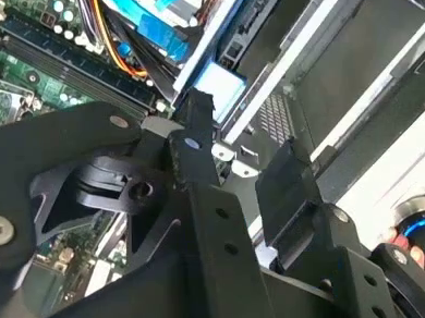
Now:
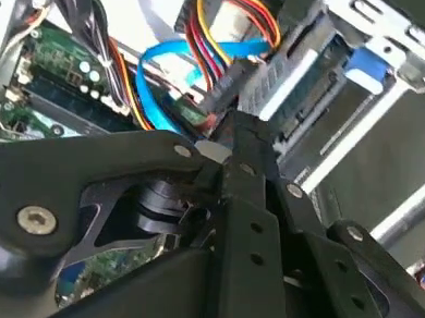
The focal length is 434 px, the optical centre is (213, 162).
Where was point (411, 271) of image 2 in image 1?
[391, 226]
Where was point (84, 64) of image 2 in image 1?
[58, 4]
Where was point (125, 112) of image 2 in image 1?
[99, 50]
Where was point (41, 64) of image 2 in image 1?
[16, 6]
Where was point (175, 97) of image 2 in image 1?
hidden
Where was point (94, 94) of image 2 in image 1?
[68, 34]
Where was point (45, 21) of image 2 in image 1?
out of view
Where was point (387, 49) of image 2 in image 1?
out of view
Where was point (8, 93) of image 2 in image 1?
out of view
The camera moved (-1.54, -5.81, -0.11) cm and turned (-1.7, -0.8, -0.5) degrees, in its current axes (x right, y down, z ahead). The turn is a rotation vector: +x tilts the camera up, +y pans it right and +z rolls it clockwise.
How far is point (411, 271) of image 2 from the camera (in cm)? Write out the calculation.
Match in image 1: (391, 226)
Lens distortion: small
Without the rotation = (391, 226) rotated by (1.7, 0.8, 0.5) degrees = (397, 215)
Parallax in y = 215 − 271 = -56 px
Pixels from centre = 215 − 162 = 53 px
Depth = (focal length × move down − pixels from centre × move ahead) / parallax = (434 × (-5.81) − 53 × (-0.11)) / (-56) = (-2521.54 − (-5.83)) / (-56) = -2515.71 / (-56) = 44.9 cm
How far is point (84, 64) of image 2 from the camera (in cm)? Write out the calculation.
Match in image 1: (58, 4)
Lens distortion: small
Without the rotation = (58, 4) rotated by (1.7, 0.8, 0.5) degrees = (65, -11)
Parallax in y = -11 − 64 = -75 px
Pixels from centre = -11 − 162 = -173 px
Depth = (focal length × move down − pixels from centre × move ahead) / parallax = (434 × (-5.81) − (-173) × (-0.11)) / (-75) = (-2521.54 − 19.03) / (-75) = -2540.57 / (-75) = 33.9 cm
